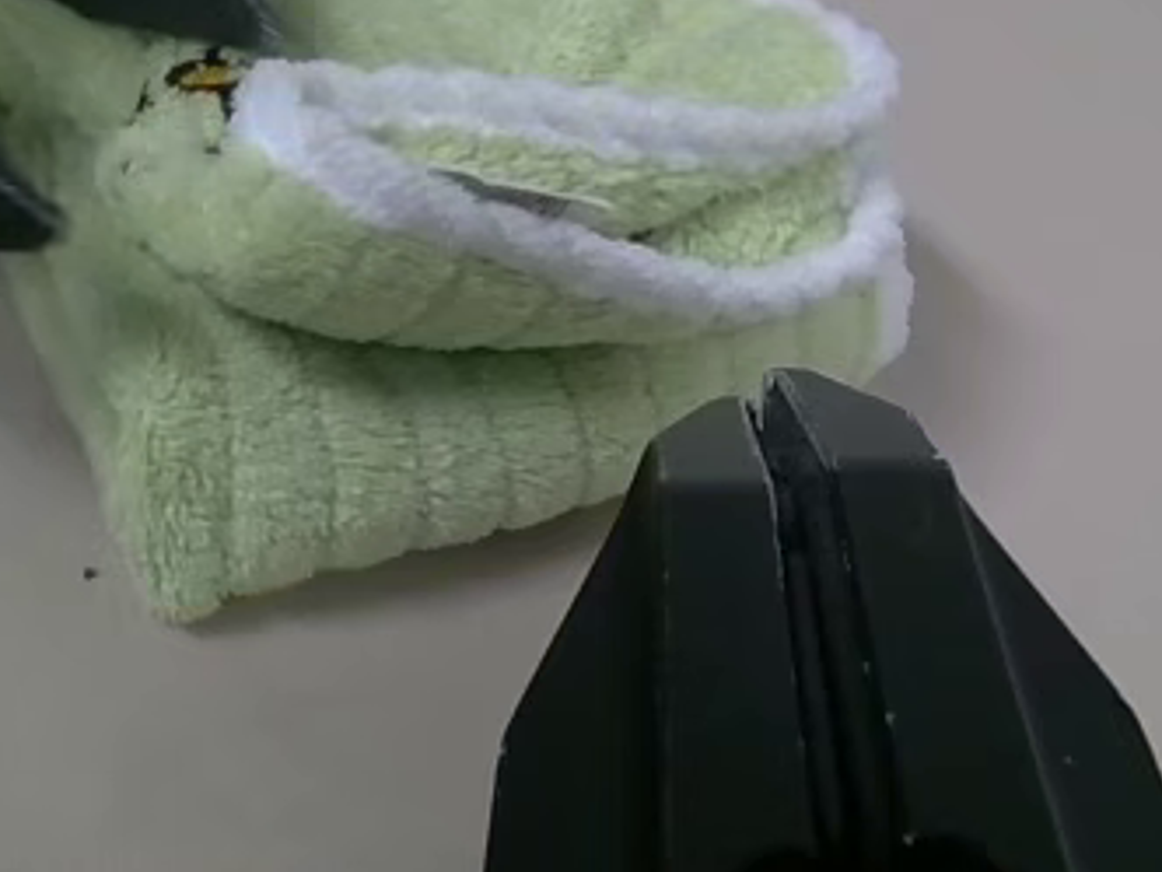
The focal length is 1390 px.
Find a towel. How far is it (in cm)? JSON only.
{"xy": [383, 292], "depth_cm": 16.6}
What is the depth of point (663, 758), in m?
0.06
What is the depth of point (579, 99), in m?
0.18
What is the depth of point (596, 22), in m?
0.23
